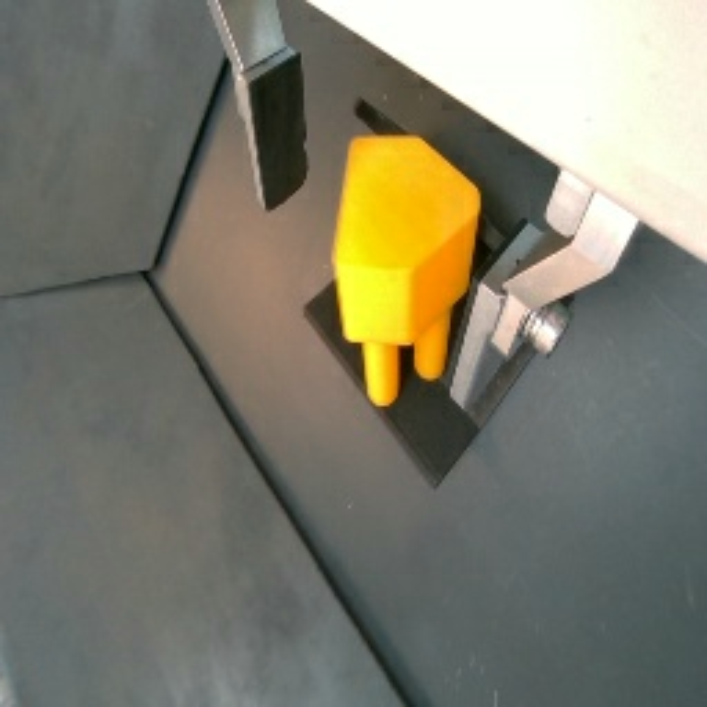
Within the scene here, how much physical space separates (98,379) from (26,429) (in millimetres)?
63

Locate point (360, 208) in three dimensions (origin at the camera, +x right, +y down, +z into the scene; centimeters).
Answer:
(0.6, -4.7, 18.5)

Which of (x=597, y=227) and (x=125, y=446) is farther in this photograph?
(x=125, y=446)

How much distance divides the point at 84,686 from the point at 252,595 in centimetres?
12.2

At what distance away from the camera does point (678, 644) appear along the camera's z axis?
0.22m

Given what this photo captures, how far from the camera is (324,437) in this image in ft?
1.08

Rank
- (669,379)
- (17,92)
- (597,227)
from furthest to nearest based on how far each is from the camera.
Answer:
1. (17,92)
2. (669,379)
3. (597,227)

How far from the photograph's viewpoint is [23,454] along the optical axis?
0.36 m

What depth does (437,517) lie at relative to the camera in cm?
28.6

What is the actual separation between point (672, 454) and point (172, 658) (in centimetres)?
32.8

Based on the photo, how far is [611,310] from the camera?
0.23m

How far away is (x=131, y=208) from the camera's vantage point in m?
0.38

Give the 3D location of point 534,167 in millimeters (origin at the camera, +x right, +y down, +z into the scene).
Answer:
(106, -78, 240)

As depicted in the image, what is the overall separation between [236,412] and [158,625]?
0.438 feet

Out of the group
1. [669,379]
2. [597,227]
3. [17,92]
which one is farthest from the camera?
[17,92]

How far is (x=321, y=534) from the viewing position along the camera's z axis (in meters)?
0.34

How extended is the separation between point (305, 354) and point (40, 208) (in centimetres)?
26.3

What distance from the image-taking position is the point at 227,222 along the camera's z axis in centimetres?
36.2

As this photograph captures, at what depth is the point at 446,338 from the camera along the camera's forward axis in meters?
0.24

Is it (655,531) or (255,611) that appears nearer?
(655,531)

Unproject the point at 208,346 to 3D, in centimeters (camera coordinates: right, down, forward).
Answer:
(-12.3, -0.4, 38.7)

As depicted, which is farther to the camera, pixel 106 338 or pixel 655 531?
pixel 106 338

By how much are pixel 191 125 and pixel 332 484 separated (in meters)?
0.25
